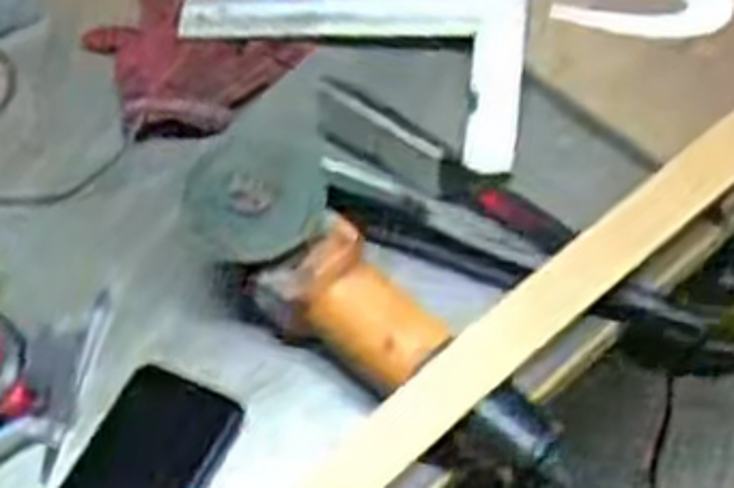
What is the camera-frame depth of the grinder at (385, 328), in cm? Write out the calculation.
Edge pixels: (243, 125), (529, 472)
Real size across the view ≈ 27.5 cm
Apparent size = √((529 - 243)² + (472 - 125)²) = 450 px
Focal length ≈ 1430 px
Distance = focal length × real size / apparent size = 1430 × 27.5 / 450 = 87.4 cm
